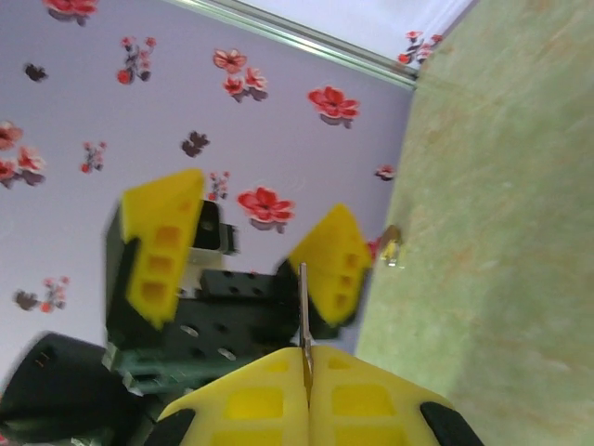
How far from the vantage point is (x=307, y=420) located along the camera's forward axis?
0.063 metres

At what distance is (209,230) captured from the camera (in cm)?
25.2

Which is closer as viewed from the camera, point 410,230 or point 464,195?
point 464,195

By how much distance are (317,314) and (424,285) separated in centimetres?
32.2

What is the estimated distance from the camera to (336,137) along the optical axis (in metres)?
0.790

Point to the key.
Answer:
[303, 311]

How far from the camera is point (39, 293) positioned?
25.32 inches

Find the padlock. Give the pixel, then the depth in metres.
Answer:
(392,245), 0.591 metres

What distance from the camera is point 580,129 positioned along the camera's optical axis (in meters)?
0.308

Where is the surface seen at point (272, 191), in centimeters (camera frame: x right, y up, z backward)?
(-5.6, 6.6, -74.9)

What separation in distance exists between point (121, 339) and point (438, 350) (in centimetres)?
36.4

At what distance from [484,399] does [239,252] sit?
50.0 centimetres

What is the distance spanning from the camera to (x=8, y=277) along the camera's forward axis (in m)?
0.636

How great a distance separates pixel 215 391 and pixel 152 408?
0.171 meters

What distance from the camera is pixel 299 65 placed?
79.4 cm

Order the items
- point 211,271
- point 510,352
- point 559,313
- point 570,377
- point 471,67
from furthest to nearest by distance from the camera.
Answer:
point 471,67 > point 510,352 > point 559,313 > point 570,377 > point 211,271

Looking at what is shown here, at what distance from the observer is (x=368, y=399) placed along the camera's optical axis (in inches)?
2.86

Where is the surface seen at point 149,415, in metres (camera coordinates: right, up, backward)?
(-0.087, -0.112, -0.209)

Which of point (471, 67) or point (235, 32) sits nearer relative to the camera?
point (471, 67)
